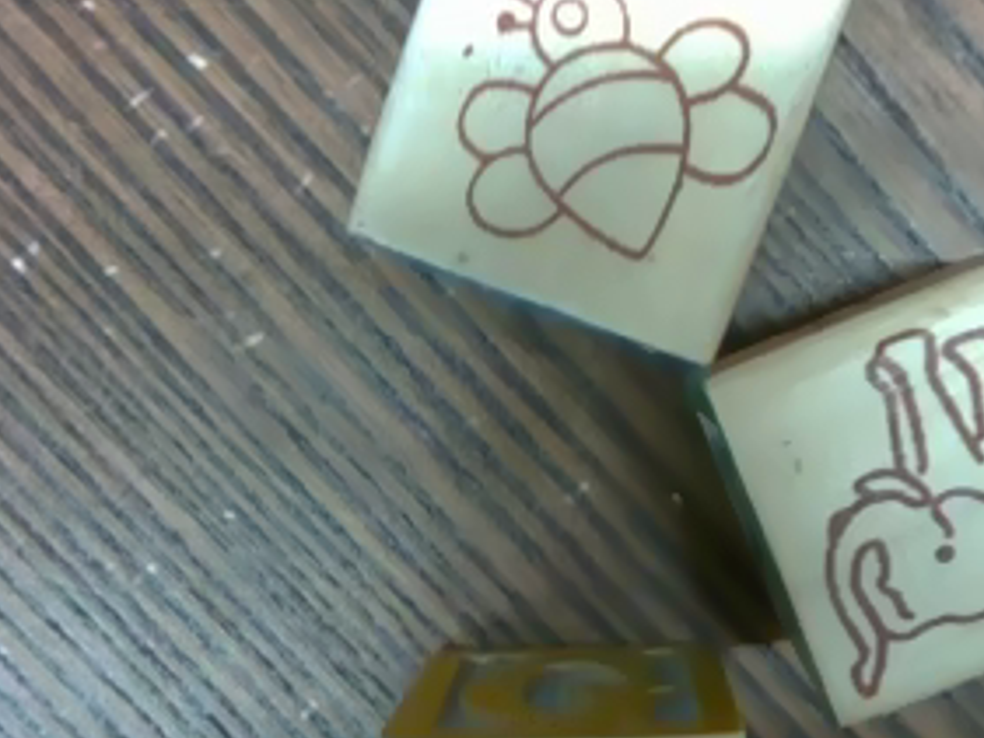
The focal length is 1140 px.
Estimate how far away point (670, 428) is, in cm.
11.6
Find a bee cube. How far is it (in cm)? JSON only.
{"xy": [625, 29], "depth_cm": 8.2}
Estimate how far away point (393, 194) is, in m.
0.084
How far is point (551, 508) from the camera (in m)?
0.117
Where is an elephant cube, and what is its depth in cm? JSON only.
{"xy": [929, 428], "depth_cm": 8.5}
